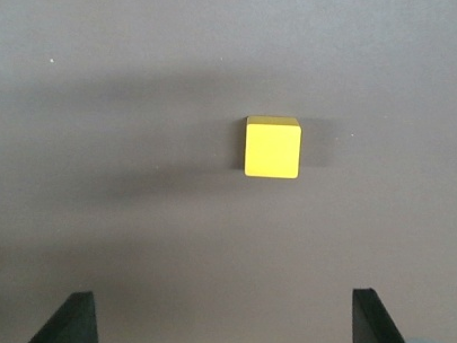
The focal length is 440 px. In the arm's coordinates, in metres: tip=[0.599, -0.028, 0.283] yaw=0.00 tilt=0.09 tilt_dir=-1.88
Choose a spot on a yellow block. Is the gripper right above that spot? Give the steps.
Yellow block: pixel (271, 137)
Going straight down, the gripper lands at: (246, 148)
Error right in the image ≈ 0.024 m
Error up in the image ≈ 0.011 m
Image right, in the arm's axes = (cos(yaw), sin(yaw)) = (cos(0.00), sin(0.00)) = (1.000, 0.000)
Image up, in the arm's axes = (-sin(yaw), cos(yaw)) = (0.000, 1.000)
Move = error right × image right + error up × image up = 0.024 × (1.000, 0.000) + 0.011 × (0.000, 1.000) = (0.024, 0.011) m
Goal = tip + move = (0.599, -0.028) + (0.024, 0.011) = (0.623, -0.017) m
Distance to move = √(0.024² + 0.011²) = 0.026 m
Lined up (within 0.02 m)? 0.026 ≥ 0.02, so no
